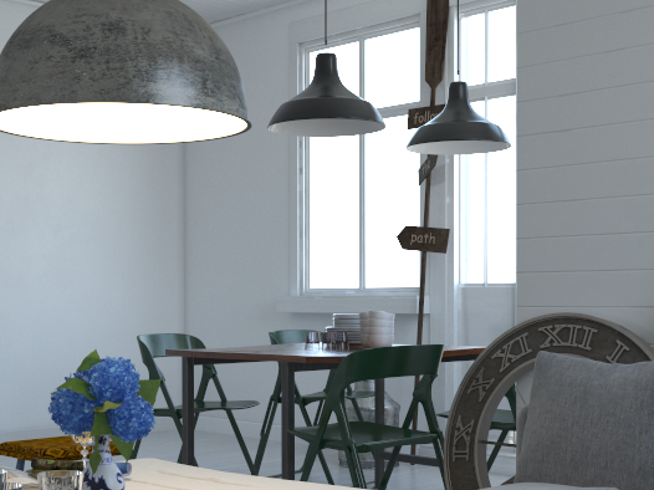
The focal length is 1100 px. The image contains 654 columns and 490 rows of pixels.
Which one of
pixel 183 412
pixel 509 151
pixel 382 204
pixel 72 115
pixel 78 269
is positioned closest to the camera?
pixel 72 115

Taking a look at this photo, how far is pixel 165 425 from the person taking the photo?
32.6ft

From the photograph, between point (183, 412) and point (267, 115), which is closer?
point (183, 412)

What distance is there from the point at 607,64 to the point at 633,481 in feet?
5.87

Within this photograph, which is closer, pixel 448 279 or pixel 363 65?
pixel 448 279

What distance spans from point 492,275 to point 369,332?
226 cm

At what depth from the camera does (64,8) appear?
2.31 m

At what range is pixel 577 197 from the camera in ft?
15.4

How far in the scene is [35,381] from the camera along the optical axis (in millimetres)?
9008

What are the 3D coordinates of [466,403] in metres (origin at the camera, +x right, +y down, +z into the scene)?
(0.62, 0.71, 4.90)

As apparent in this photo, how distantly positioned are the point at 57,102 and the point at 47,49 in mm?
119

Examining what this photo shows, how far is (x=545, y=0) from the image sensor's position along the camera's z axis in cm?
484

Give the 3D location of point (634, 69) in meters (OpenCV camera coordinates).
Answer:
(1.22, -0.70, 4.53)

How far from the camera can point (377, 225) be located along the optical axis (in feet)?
28.4

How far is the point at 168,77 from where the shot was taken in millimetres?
2255

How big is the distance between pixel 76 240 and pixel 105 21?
7.32 metres

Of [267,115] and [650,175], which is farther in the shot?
[267,115]

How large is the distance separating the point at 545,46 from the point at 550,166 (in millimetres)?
509

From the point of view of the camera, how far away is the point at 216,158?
9.92 m

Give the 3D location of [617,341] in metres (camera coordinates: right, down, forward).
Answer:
(1.15, 0.38, 4.43)

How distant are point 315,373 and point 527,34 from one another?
4.63m

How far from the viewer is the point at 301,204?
9.19m

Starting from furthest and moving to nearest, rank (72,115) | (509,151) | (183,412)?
(509,151) > (183,412) > (72,115)
